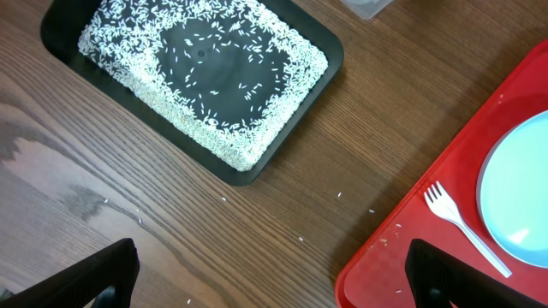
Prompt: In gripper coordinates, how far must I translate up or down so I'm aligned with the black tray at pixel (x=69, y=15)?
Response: Up 7.6 cm.

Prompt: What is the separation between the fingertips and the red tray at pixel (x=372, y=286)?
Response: About 30.9 cm.

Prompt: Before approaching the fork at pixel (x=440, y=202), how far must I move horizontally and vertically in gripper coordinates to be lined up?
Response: Right 19.6 cm and down 12.2 cm.

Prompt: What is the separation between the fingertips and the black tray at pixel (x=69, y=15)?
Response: About 34.9 cm.

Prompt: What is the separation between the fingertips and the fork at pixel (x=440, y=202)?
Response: About 30.4 cm.

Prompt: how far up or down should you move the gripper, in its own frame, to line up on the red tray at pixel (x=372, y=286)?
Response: Down 22.8 cm.

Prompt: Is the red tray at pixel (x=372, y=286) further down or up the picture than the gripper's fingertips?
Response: Down.

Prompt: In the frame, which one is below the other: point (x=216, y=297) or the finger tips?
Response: Point (x=216, y=297).

